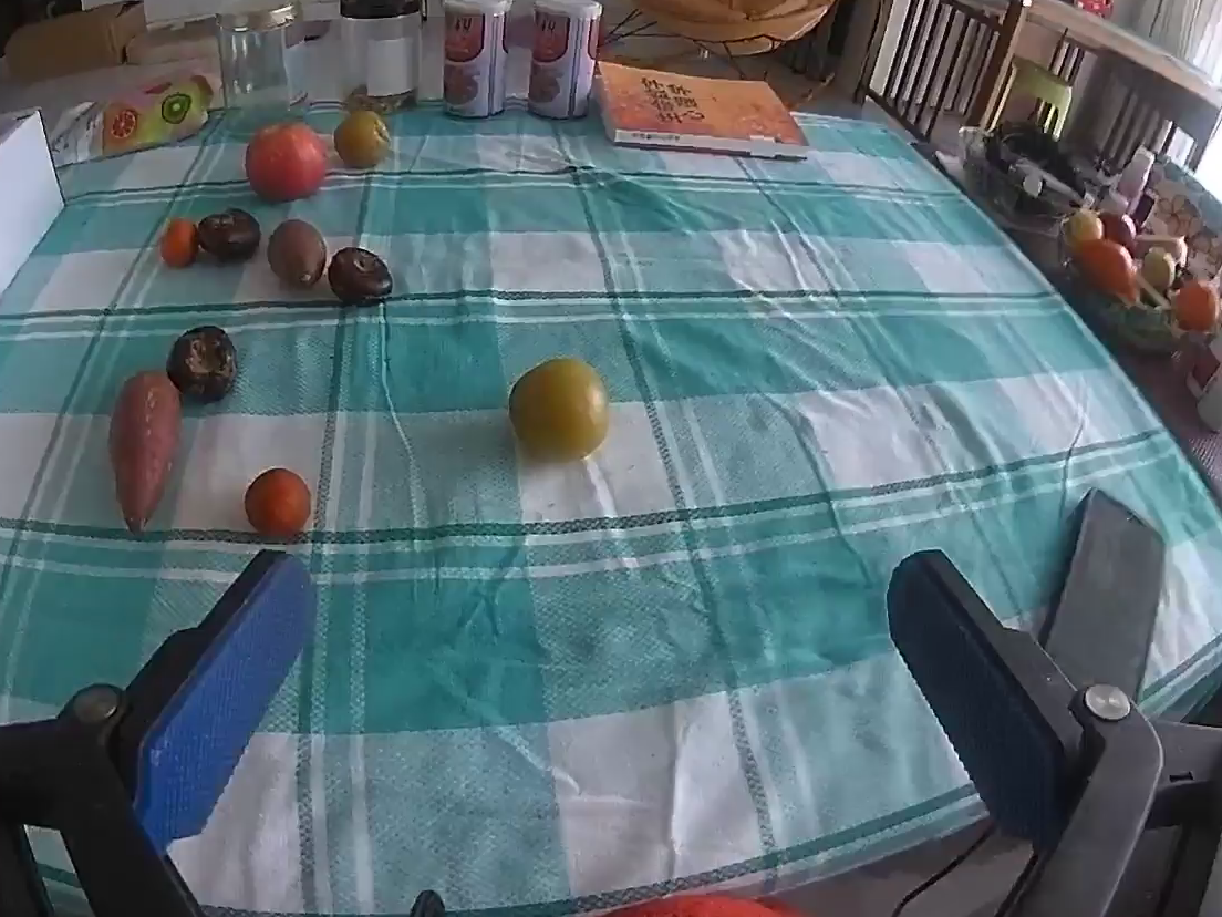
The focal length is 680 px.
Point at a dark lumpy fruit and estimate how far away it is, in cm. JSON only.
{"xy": [202, 359], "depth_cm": 33.0}
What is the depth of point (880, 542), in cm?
32.6
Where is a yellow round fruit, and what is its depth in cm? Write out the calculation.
Pixel: (559, 409)
Endpoints: (551, 359), (565, 459)
Apparent span = √((565 − 551)² + (459 − 359)²) = 101 px
Real span ≈ 4.8 cm
Depth = focal length × real span / apparent span = 680 × 4.8 / 101 = 32.3 cm
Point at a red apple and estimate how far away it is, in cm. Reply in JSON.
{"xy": [288, 158], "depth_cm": 47.0}
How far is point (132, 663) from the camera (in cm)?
22.4
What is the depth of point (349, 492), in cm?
31.2
